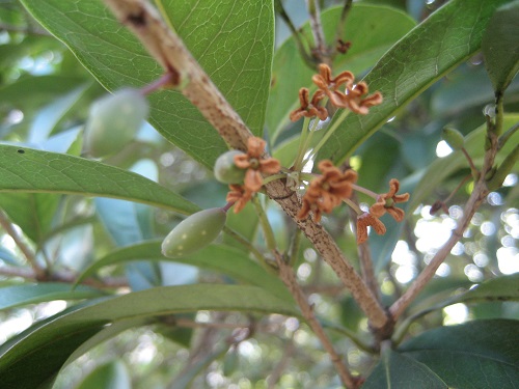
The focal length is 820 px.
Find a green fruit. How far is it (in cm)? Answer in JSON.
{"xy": [114, 121], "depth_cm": 17.2}
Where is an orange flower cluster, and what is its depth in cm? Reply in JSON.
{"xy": [335, 94], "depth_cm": 20.7}
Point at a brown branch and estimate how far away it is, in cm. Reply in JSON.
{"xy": [454, 237], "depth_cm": 24.9}
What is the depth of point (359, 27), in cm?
33.8
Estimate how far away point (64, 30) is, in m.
0.229
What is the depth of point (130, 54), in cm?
22.8
